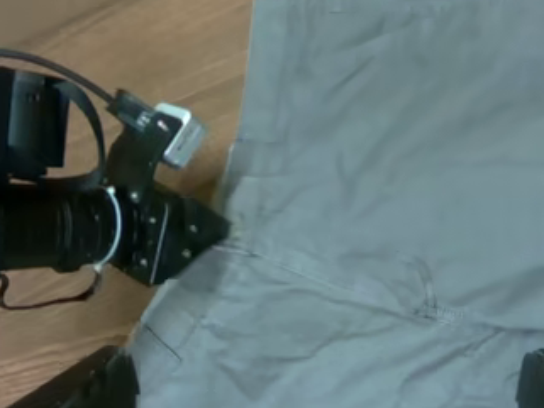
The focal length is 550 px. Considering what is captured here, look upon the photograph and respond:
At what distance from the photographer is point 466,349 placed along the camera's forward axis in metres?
0.410

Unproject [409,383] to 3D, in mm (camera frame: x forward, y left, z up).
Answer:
(418, -106, -137)

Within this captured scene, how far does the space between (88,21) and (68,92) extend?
0.356 metres

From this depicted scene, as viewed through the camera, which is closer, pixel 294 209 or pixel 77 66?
pixel 294 209

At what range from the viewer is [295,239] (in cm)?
48.8

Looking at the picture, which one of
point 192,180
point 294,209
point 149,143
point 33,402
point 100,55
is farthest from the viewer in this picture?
point 100,55

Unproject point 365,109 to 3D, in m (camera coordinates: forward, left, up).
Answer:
(0.499, -0.087, 0.088)

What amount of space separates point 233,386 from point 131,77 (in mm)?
349

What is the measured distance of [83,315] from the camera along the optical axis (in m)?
0.546

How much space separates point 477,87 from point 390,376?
0.256 metres

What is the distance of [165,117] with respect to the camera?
414mm

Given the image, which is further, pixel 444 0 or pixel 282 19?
pixel 282 19

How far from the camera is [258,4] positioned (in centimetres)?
58.2

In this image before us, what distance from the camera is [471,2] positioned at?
490 mm

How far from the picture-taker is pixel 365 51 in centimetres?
51.6

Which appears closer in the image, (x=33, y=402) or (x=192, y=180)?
(x=33, y=402)

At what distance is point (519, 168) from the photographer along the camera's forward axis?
43.2cm

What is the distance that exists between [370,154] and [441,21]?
147 millimetres

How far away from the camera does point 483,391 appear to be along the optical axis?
1.303 ft

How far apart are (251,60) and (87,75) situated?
0.670 ft

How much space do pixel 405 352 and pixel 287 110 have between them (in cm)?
24.8

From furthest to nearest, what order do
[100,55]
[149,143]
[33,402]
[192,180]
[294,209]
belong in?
[100,55] > [192,180] > [294,209] > [149,143] > [33,402]

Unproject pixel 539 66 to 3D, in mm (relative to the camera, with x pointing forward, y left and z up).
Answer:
(449, -231, 119)
